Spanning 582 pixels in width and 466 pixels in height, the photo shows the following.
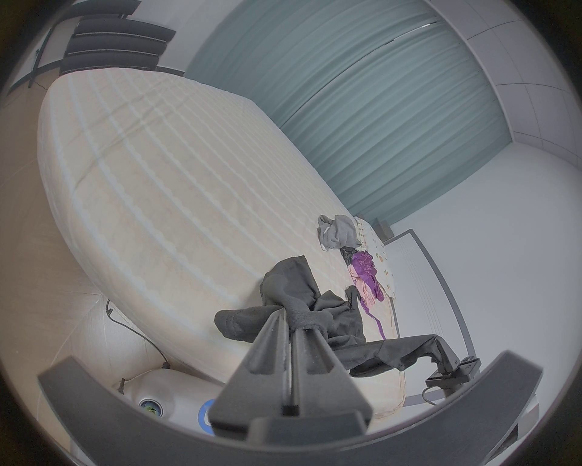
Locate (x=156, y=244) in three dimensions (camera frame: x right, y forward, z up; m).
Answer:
(-0.214, 0.203, -0.019)

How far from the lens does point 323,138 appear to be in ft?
4.759

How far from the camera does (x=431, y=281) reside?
0.891 meters

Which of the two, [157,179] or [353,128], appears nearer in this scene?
[157,179]

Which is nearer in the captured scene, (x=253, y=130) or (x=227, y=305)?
(x=227, y=305)

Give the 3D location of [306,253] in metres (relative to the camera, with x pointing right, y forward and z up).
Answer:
(0.056, 0.523, -0.068)

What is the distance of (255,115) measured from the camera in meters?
0.945

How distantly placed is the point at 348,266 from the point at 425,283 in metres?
0.784

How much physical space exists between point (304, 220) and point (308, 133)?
127.9cm

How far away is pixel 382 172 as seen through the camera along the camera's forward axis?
1471mm

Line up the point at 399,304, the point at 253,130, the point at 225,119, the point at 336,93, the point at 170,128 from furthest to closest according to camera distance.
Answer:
the point at 336,93
the point at 399,304
the point at 253,130
the point at 225,119
the point at 170,128

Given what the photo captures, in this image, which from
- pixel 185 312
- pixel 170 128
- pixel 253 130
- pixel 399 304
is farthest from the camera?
pixel 399 304

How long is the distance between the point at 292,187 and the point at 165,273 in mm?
619

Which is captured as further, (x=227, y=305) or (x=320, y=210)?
(x=320, y=210)

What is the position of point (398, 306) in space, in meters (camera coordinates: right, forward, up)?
(0.807, 0.965, -0.552)

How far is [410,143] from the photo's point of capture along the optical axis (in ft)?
4.015

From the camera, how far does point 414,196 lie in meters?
1.509

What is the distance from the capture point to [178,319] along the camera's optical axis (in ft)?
0.593

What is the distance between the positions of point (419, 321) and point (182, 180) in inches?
54.35

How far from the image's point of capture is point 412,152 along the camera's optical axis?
4.153 ft

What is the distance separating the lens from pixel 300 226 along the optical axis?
578 mm

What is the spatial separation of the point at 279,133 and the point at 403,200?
5.076 ft

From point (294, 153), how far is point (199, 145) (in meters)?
0.842
